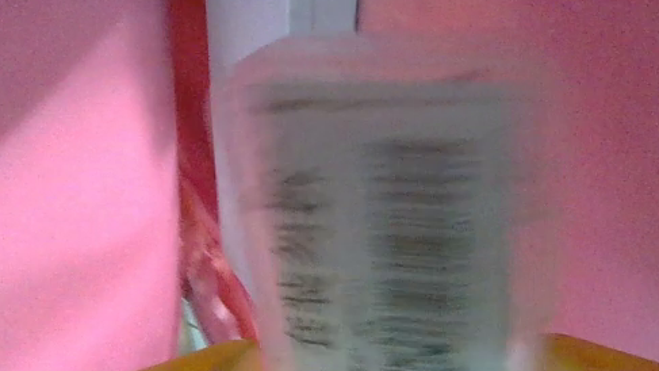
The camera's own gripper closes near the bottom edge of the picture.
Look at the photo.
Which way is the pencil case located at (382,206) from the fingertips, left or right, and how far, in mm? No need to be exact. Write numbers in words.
Left by two millimetres.
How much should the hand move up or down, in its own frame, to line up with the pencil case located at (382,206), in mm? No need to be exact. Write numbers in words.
Up by thirty-four millimetres.
